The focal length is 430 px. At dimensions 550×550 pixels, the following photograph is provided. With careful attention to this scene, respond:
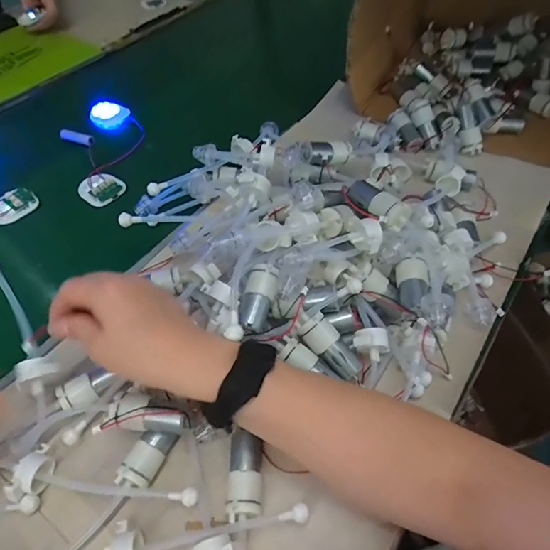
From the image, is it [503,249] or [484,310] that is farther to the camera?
[503,249]

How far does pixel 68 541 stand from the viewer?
314 millimetres

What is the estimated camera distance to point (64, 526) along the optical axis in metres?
0.320

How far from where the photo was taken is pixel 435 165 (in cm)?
51.6

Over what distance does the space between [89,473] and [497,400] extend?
3.378ft

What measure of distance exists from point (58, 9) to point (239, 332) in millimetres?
898

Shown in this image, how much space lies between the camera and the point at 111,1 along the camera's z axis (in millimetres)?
905

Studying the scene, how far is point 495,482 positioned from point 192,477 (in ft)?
0.708

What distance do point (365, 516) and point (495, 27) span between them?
720 mm

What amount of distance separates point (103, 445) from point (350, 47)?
53.4 centimetres

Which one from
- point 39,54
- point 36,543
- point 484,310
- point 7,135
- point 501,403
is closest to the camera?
point 36,543

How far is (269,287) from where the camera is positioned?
1.198 ft

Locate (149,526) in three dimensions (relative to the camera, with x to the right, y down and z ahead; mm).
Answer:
(-94, 189, 321)

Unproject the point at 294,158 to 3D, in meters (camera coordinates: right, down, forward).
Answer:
(0.020, -0.121, 0.444)

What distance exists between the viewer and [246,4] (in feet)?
3.811

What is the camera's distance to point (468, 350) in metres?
0.400

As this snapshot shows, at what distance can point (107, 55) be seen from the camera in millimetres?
786

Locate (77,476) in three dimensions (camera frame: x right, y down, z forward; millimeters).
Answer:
(-156, 159, 337)

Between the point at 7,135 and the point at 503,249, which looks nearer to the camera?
the point at 503,249

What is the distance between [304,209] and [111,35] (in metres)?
0.655

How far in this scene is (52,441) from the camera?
0.345 m

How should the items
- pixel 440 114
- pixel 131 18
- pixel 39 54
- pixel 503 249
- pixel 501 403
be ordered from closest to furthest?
1. pixel 503 249
2. pixel 440 114
3. pixel 39 54
4. pixel 131 18
5. pixel 501 403

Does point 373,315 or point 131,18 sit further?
point 131,18
